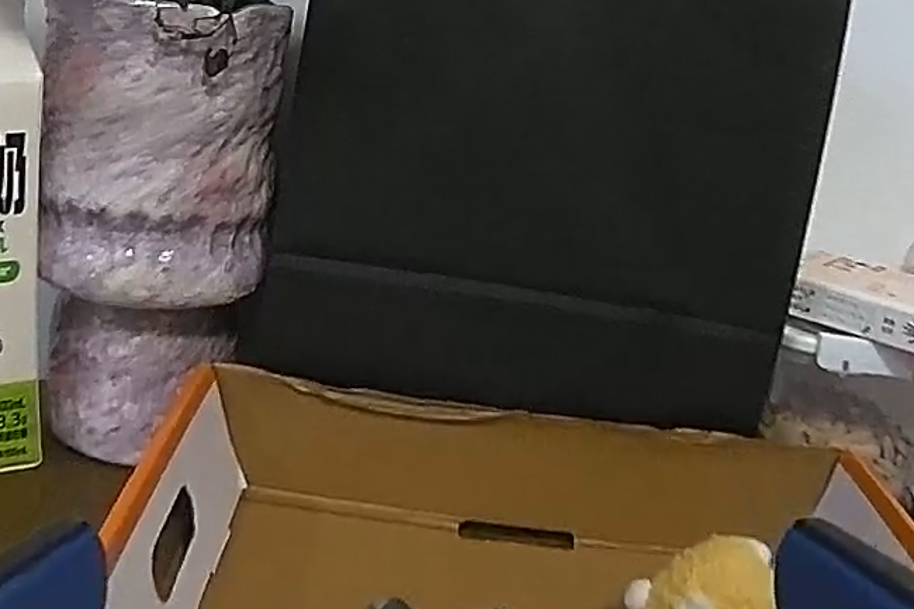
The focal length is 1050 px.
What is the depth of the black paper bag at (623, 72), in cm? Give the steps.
Actual span ≈ 24.9 cm
Endpoints: (307, 8), (831, 115)
Span in the image = √((831 - 307)² + (115 - 8)²) = 535 px
Depth = focal length × actual span / span in the image = 1050 × 24.9 / 535 = 48.9 cm
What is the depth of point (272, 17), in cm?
48.7
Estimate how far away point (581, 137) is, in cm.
48.2
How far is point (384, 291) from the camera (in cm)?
50.0
